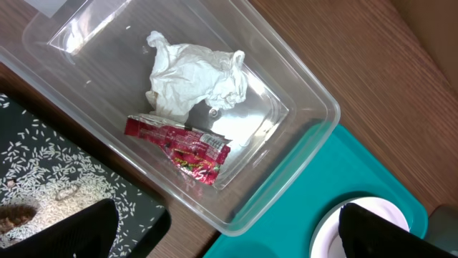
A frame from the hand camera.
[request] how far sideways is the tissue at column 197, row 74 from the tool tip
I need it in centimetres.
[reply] Left: 3.4 centimeters
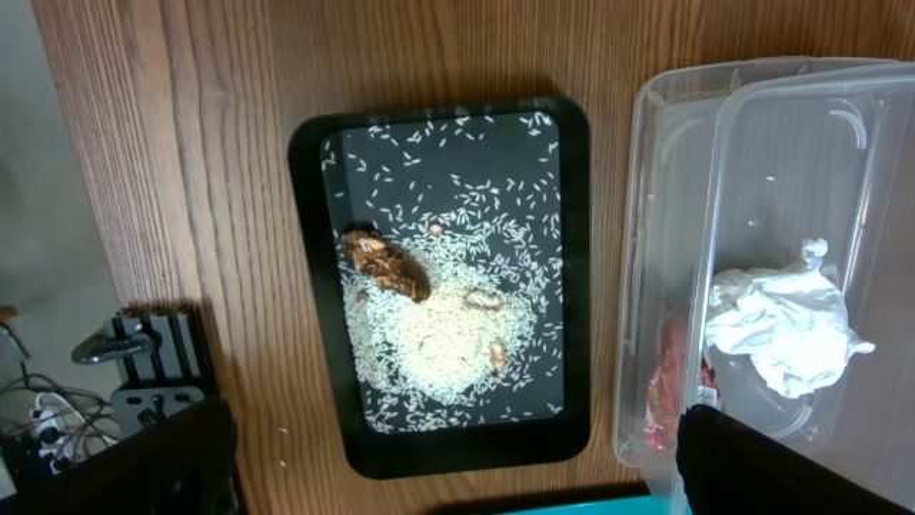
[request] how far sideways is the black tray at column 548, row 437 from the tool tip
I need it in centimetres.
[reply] Right: 7.5 centimeters
